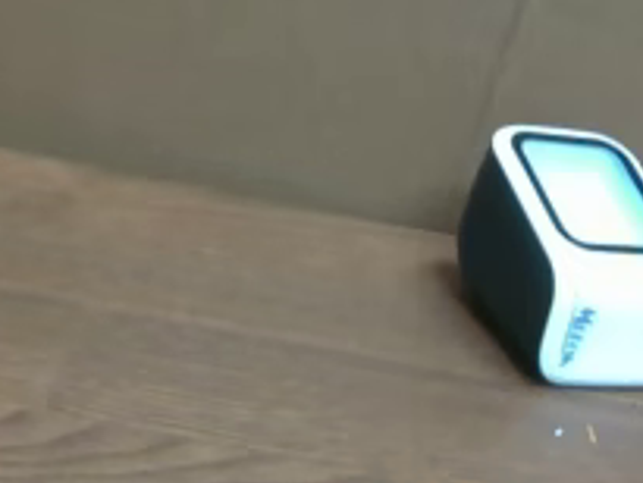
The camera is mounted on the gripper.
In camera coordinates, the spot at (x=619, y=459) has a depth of 18 inches.
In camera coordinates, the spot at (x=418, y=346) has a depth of 20 inches.
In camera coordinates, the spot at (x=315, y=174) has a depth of 25 inches.
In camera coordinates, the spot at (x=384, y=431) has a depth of 17 inches.
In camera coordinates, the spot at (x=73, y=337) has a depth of 17 inches.
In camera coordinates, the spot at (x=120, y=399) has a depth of 16 inches.
